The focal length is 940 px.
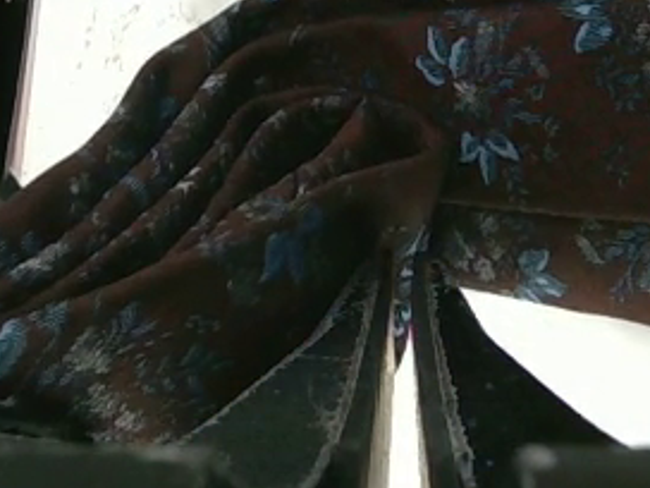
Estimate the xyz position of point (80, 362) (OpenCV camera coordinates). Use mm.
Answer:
(-26, 13, 106)

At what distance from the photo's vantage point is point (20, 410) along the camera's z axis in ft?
0.346

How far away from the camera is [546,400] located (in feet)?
0.296

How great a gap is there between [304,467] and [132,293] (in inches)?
1.70

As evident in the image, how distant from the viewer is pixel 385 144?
148 millimetres

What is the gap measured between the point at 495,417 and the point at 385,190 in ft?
0.186

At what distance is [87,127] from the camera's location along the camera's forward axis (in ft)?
0.815

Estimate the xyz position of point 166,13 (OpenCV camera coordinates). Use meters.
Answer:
(-0.035, -0.051, 0.205)

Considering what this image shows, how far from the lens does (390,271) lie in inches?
5.36

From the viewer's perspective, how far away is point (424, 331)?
111 millimetres

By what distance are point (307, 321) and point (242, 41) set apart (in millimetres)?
55

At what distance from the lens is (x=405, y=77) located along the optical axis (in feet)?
0.480

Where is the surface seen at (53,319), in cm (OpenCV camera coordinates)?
(-2.9, 0.8, 10.5)

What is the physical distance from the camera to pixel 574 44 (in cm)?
12.2

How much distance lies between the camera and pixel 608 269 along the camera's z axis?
13.8 cm

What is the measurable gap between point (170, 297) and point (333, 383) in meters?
0.027
